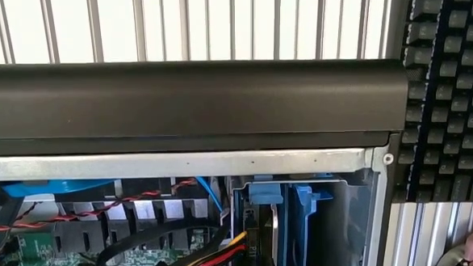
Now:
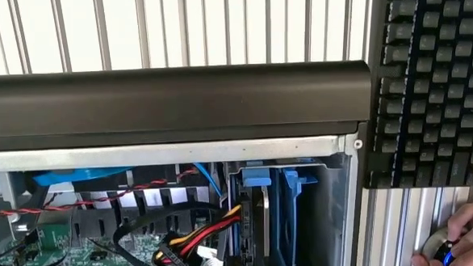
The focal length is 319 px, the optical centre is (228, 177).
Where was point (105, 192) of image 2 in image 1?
[90, 203]
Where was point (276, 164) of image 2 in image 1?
[289, 179]
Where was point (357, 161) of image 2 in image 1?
[387, 178]
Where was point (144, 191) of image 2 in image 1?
[135, 202]
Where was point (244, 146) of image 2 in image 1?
[253, 158]
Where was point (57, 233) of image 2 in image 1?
[40, 242]
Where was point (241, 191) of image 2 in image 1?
[247, 209]
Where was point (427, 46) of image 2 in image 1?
[452, 48]
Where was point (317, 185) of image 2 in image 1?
[332, 202]
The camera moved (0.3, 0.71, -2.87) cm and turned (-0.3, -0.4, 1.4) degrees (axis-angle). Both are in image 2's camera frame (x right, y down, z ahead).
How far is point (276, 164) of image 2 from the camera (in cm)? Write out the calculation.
In image 1: (289, 179)
Lens distortion: small
With the camera's turn undone = (289, 179) rotated by (0.3, 0.4, -1.4) degrees = (291, 176)
Disparity in x = 291 - 276 = 15 px
Pixels from centre = 291 - 228 = 63 px
Depth = (focal length × move right - pixels from centre × move ahead) / disparity = (319 × 0.3 - 63 × (-2.87)) / 15 = (95.7 - (-180.81)) / 15 = 276.51 / 15 = 18.4 cm
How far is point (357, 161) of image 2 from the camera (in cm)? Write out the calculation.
In image 1: (387, 178)
Lens distortion: small
With the camera's turn undone = (387, 178) rotated by (0.3, 0.4, -1.4) degrees = (390, 172)
Disparity in x = 390 - 357 = 33 px
Pixels from centre = 390 - 228 = 162 px
Depth = (focal length × move right - pixels from centre × move ahead) / disparity = (319 × 0.3 - 162 × (-2.87)) / 33 = (95.7 - (-464.94)) / 33 = 560.64 / 33 = 17.0 cm
